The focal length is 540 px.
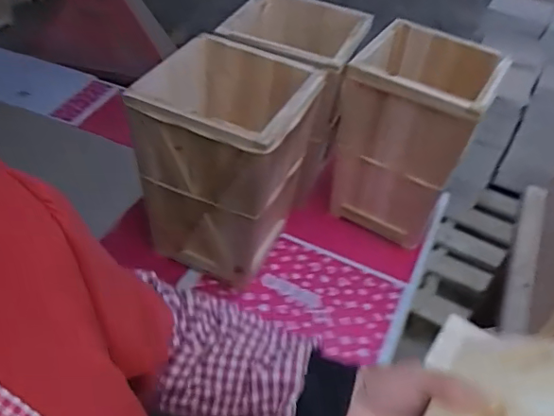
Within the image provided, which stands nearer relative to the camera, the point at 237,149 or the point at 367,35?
the point at 237,149

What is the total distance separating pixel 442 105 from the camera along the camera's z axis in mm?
909

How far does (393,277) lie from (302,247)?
198mm

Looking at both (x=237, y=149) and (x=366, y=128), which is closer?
(x=237, y=149)

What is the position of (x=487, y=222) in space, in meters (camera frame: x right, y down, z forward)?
(0.681, 0.047, 1.734)

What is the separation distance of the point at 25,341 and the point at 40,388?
26 millimetres

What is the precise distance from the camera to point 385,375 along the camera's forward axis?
1.393 feet

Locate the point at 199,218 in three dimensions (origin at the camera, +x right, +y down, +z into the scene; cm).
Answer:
(-13.6, 1.9, 94.2)

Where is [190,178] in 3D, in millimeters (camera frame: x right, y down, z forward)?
(-141, -49, 874)

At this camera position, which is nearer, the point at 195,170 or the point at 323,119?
the point at 195,170

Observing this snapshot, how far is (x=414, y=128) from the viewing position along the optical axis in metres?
0.963

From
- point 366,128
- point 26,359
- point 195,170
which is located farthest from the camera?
point 366,128

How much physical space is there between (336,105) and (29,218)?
82.0cm

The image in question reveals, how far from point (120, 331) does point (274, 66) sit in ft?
2.448

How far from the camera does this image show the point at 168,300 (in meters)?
0.446

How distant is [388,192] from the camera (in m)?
1.079

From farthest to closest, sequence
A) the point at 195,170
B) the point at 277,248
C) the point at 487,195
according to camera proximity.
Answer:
1. the point at 487,195
2. the point at 277,248
3. the point at 195,170

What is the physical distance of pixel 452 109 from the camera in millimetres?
902

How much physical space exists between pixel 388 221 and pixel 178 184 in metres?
0.458

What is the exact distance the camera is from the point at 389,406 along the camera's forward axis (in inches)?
16.28

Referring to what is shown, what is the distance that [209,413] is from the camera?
0.443 meters

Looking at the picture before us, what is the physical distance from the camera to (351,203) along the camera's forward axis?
1136mm

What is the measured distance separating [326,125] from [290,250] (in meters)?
0.276
